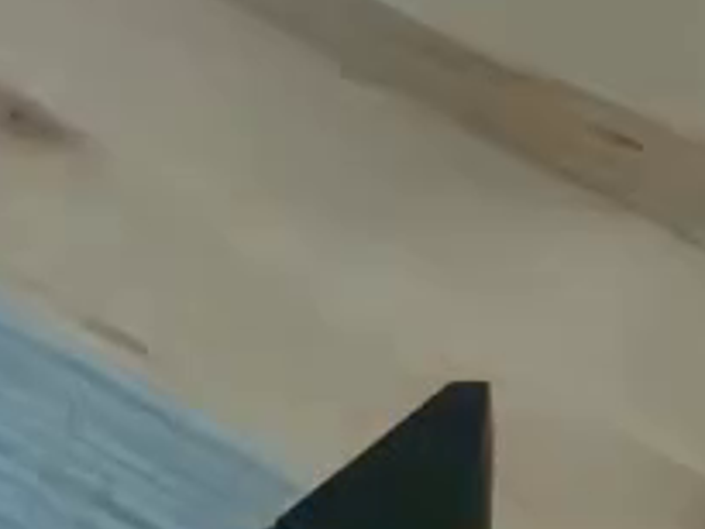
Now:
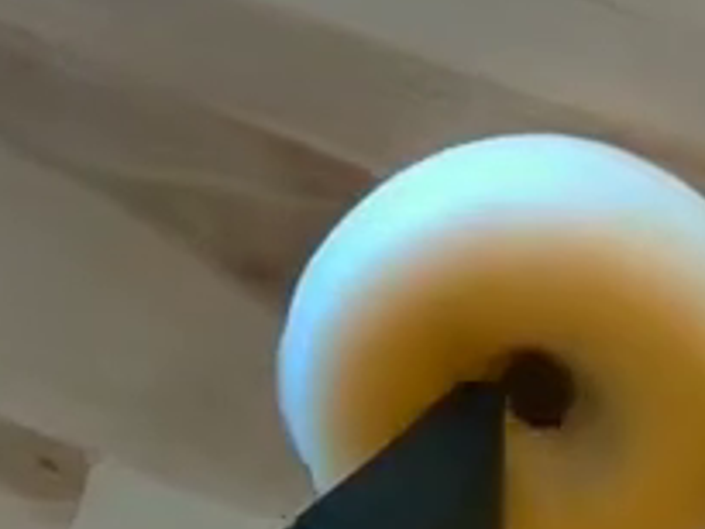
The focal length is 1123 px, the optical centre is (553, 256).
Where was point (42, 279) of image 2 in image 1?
out of view
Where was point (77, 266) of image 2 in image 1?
out of view
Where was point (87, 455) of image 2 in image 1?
out of view
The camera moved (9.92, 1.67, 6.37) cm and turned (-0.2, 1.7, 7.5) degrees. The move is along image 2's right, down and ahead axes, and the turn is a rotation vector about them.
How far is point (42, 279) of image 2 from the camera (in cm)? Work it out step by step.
In image 1: out of view, so can't triangulate
Estimated depth ≈ 12.4 cm
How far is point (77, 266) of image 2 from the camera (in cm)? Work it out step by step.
In image 1: out of view, so can't triangulate
Estimated depth ≈ 12.4 cm
